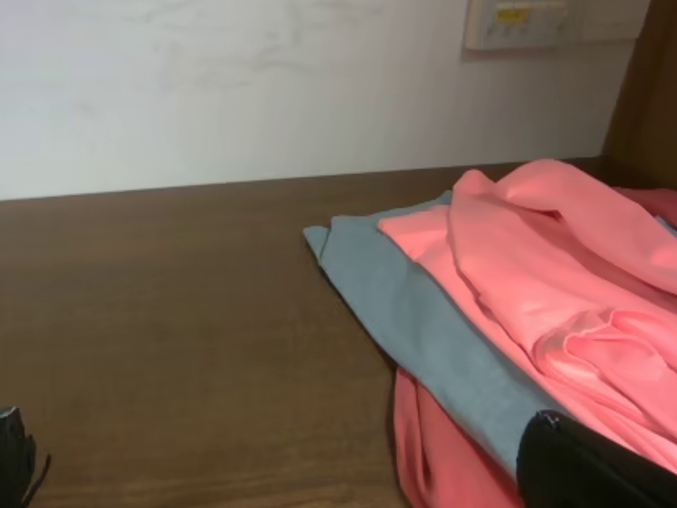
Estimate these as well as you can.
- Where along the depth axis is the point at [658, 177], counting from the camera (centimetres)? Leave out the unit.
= 67.0
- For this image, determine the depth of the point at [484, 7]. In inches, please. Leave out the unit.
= 22.9
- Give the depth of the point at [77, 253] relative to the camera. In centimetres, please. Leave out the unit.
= 46.6
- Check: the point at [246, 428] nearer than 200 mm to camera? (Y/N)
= N
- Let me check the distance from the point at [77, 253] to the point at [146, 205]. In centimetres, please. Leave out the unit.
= 10.8
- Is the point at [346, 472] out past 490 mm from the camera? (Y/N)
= N
